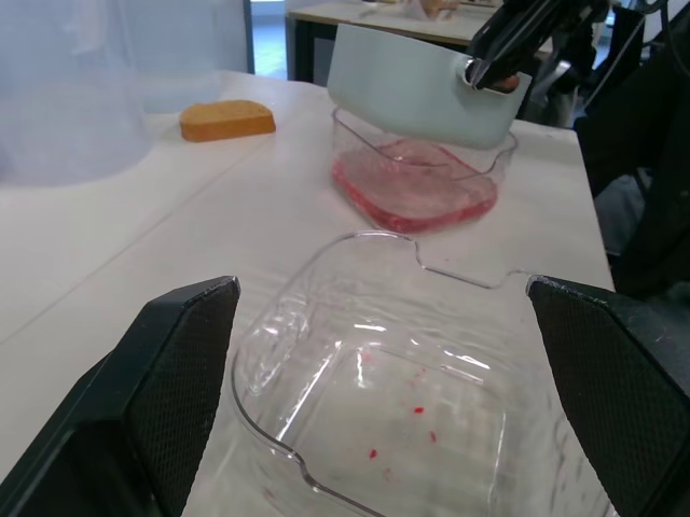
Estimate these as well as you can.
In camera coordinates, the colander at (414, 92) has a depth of 306 millimeters.
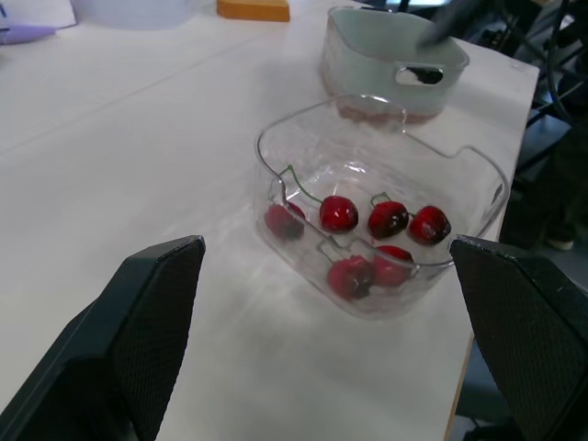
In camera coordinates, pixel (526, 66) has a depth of 659 millimeters.
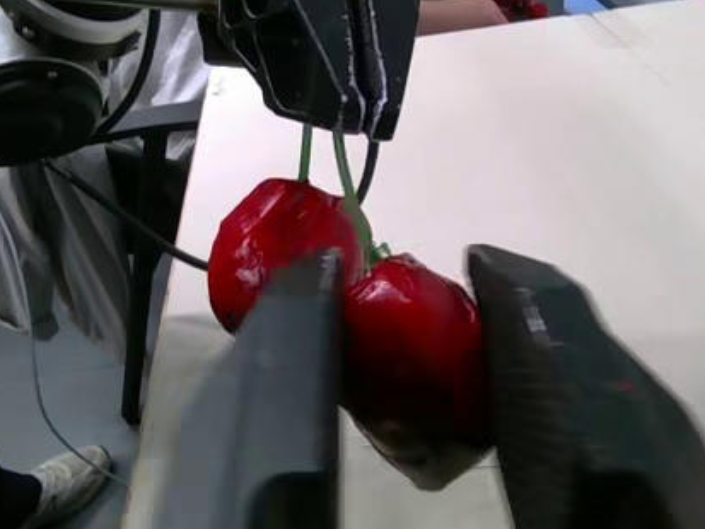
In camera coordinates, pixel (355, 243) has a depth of 113 millimeters.
